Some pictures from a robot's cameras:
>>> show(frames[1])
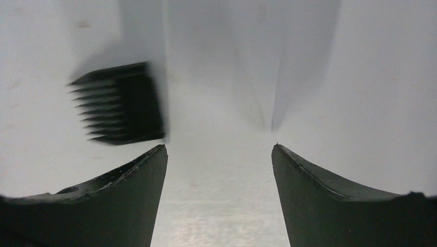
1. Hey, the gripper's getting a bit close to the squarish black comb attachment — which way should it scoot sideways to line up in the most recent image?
left
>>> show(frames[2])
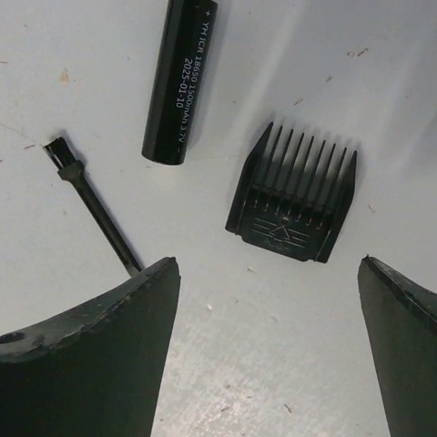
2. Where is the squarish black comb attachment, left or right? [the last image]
right
